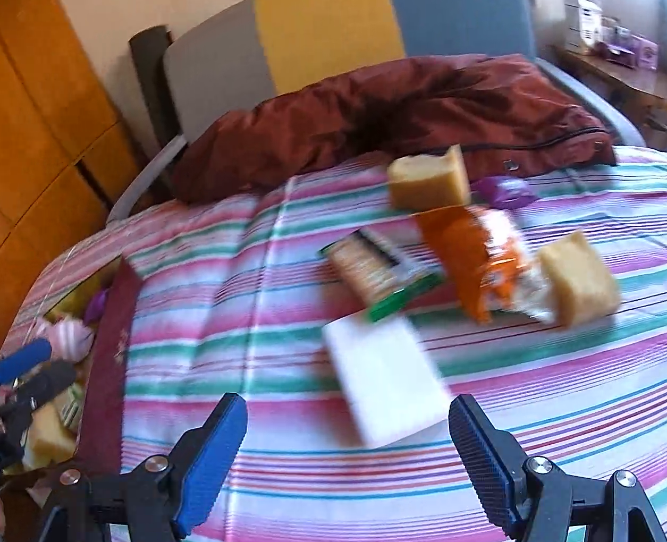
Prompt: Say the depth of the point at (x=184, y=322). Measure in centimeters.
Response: The point at (x=184, y=322) sits about 31.4 centimeters away.

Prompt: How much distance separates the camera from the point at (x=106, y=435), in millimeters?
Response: The camera is 216 millimeters from the point at (x=106, y=435).

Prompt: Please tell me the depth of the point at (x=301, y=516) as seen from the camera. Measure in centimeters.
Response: Estimated at 16.1 centimeters.

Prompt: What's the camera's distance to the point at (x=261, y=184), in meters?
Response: About 0.422 meters.

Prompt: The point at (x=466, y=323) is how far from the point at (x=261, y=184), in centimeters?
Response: Looks like 31.7 centimeters.

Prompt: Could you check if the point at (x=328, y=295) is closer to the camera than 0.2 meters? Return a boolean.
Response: false

